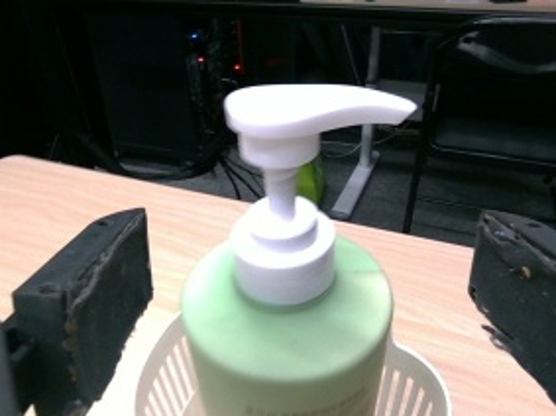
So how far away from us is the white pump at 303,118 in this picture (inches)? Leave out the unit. 4.4
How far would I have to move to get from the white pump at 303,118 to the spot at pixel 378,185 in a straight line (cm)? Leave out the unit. 168.1
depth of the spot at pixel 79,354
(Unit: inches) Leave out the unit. 2.7
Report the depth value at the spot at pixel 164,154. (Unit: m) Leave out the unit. 1.815
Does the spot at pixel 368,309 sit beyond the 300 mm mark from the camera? No
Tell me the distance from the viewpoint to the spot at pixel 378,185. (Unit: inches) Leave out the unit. 68.6
